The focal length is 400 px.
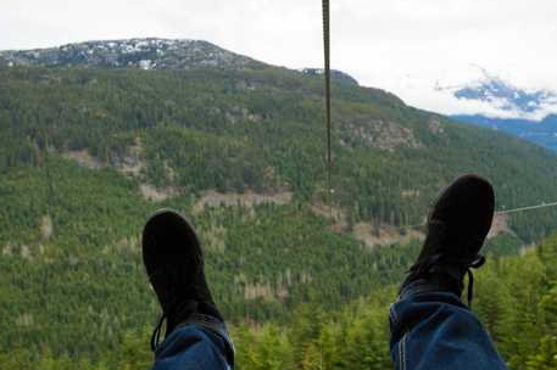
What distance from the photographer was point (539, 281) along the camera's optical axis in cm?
1491

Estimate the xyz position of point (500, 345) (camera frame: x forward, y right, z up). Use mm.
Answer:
(15568, 9271, -6690)

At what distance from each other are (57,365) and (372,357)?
858 inches

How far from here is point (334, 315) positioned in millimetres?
51682

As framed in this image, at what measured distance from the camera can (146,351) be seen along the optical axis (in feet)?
61.2

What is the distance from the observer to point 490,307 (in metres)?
16.6

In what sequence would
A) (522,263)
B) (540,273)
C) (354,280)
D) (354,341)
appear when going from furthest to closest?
(354,280)
(522,263)
(354,341)
(540,273)

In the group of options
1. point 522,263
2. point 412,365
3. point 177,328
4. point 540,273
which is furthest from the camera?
point 522,263

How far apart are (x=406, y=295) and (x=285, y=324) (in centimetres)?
6062

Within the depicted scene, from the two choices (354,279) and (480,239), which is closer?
(480,239)

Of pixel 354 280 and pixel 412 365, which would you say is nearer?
pixel 412 365

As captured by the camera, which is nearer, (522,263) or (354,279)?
(522,263)

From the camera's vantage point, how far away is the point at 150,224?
277 cm

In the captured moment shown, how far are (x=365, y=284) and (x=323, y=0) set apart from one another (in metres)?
77.7

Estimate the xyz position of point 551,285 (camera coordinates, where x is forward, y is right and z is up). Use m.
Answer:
(15.75, 11.66, -4.31)

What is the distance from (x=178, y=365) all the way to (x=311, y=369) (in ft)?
51.2

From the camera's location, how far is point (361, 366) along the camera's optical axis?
16.7m

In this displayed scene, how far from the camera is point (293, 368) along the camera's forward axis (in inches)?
777

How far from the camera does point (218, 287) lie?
7669 cm

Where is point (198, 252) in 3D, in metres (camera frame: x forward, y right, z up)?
(2.77, -0.53, -0.47)

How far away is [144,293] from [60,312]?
1484 cm

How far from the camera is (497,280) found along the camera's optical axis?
18.7 meters

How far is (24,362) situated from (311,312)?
567 inches
